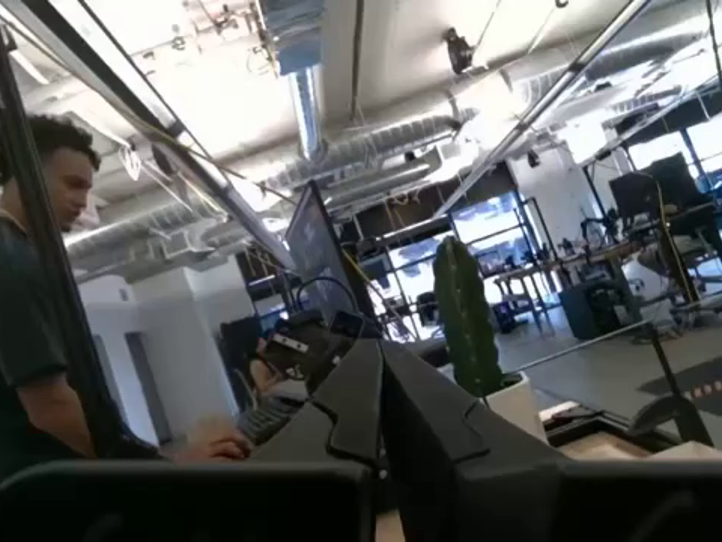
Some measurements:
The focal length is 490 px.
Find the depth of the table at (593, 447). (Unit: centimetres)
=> ~71.2 centimetres
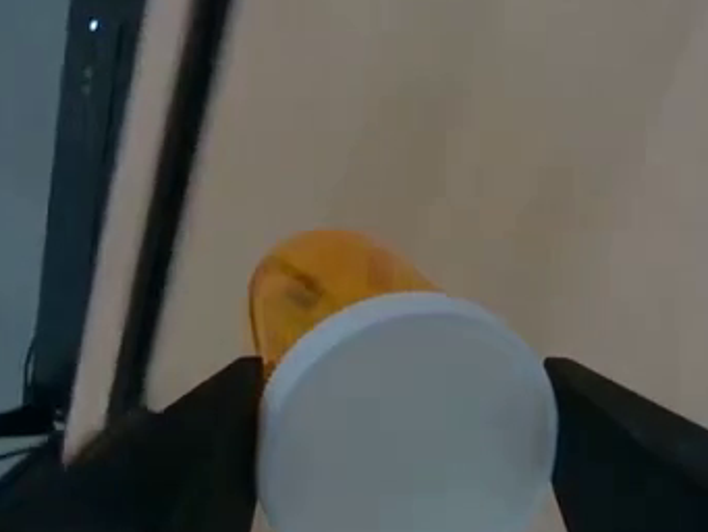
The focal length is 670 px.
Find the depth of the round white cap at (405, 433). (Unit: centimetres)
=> ~9.0 centimetres
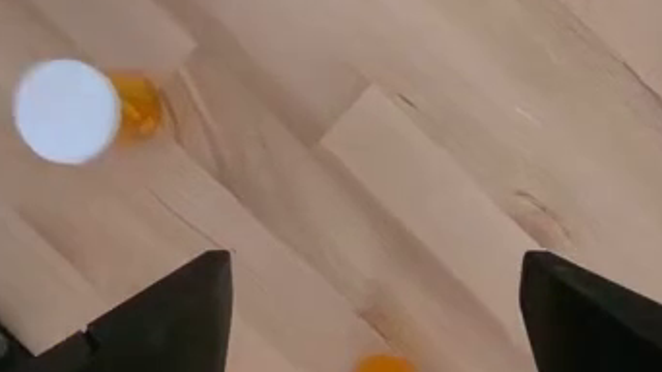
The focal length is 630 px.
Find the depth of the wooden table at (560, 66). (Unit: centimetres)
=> ~31.0 centimetres
